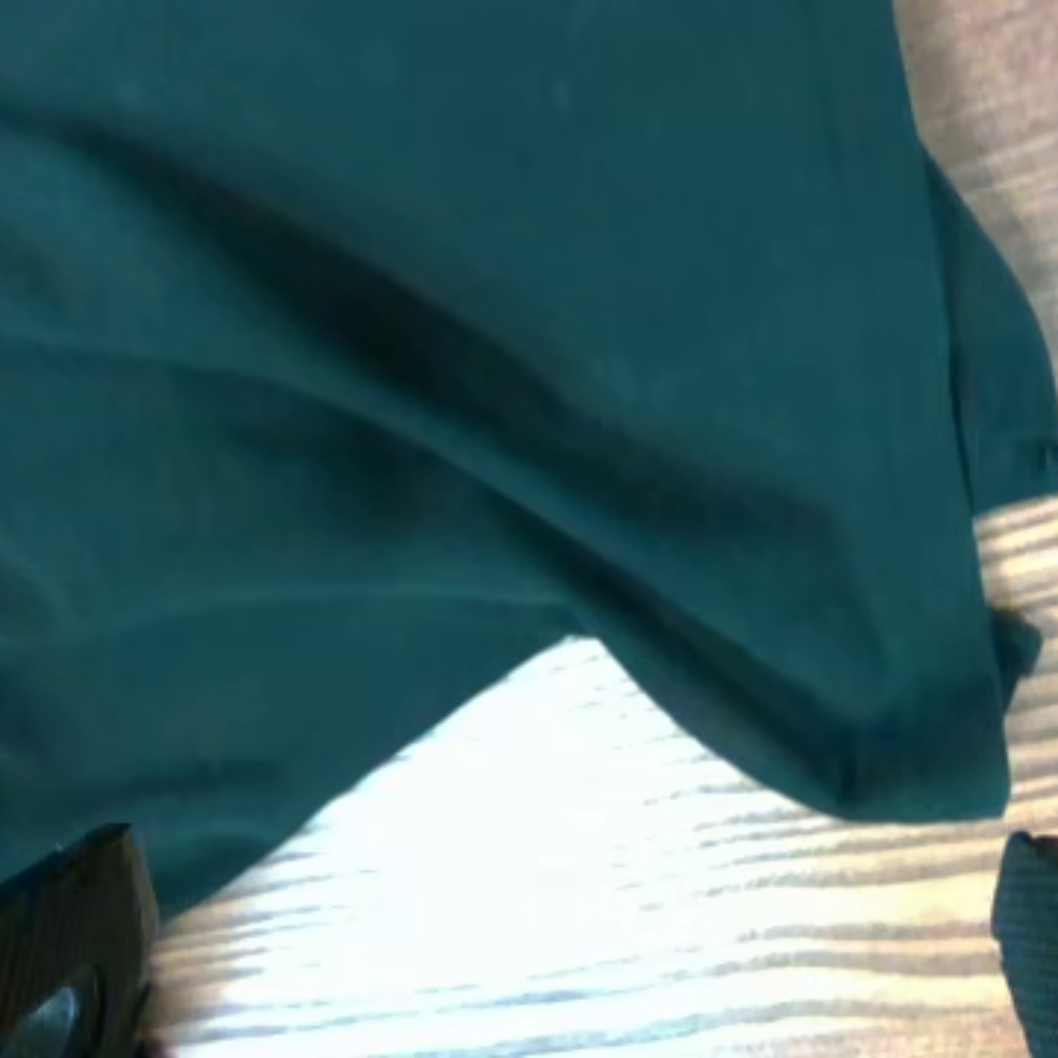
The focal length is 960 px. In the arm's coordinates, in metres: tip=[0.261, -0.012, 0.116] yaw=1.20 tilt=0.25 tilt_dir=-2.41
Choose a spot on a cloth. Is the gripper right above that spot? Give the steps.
Cloth: pixel (286, 354)
Going straight down, the gripper lands at: (726, 510)
Offset right in the image ≈ -0.105 m
Offset up in the image ≈ 0.031 m
Image right, in the arm's axes = (cos(yaw), sin(yaw)) = (cos(1.20), sin(1.20)) = (0.362, 0.932)
Image up, in the arm's axes = (-sin(yaw), cos(yaw)) = (-0.932, 0.362)
Move = offset right × image right + offset up × image up = -0.105 × (0.362, 0.932) + 0.031 × (-0.932, 0.362) = (-0.067, -0.087) m
New position = tip + move = (0.261, -0.012) + (-0.067, -0.087) = (0.194, -0.099) m
Length of the move = √((-0.067)² + (-0.087)²) = 0.110 m
Lined up (within 0.02 m)? 0.110 ≥ 0.02, so no
